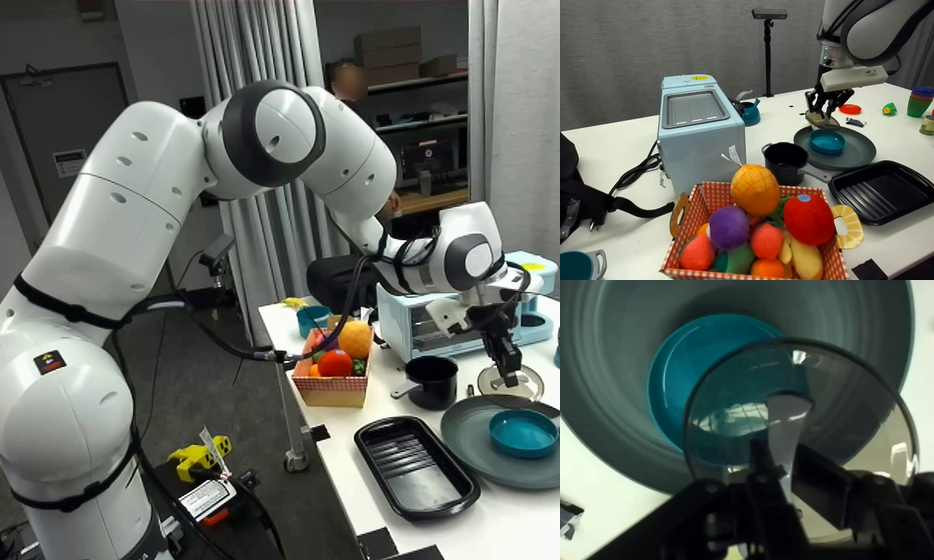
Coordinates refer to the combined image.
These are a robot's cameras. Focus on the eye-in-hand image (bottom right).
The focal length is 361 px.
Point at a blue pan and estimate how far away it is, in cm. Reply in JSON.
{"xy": [685, 362], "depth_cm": 27.1}
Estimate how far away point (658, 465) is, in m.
0.312
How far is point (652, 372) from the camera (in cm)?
25.4
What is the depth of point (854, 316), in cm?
24.4
